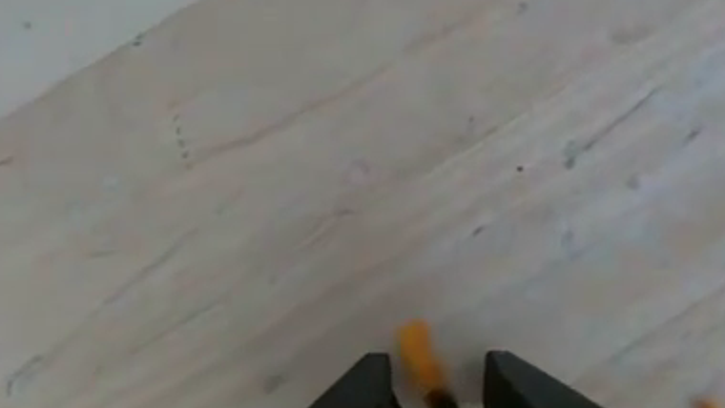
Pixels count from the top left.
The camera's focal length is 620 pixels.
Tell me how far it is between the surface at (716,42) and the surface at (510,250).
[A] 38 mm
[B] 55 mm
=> B
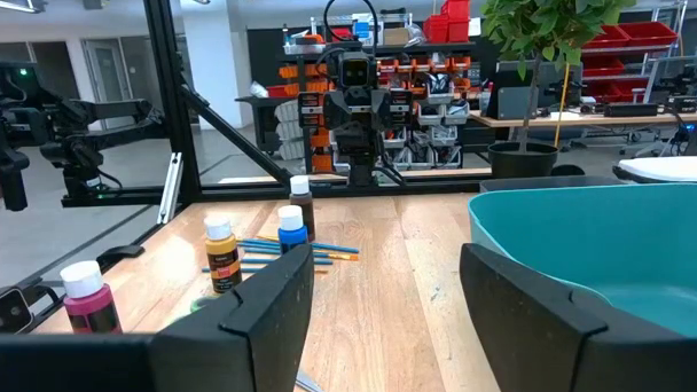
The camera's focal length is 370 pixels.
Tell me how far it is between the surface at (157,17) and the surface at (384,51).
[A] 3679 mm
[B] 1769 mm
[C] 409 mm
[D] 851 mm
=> B
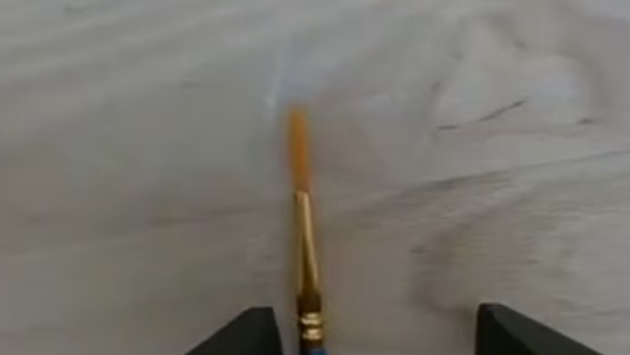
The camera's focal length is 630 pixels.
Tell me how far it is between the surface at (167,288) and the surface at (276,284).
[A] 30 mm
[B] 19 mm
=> B
